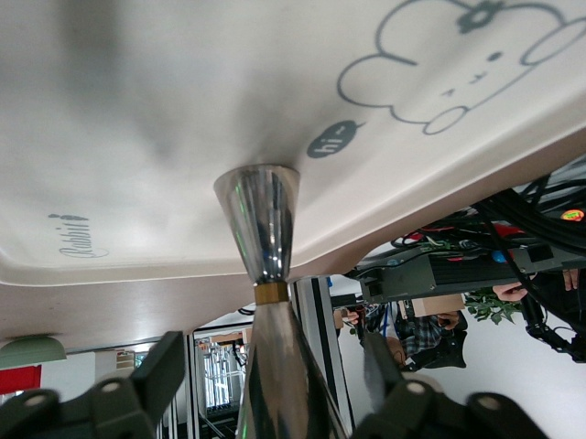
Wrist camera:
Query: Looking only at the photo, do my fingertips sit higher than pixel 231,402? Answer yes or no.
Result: yes
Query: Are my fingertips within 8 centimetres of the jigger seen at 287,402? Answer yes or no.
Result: yes
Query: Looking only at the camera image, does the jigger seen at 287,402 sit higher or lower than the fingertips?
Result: lower
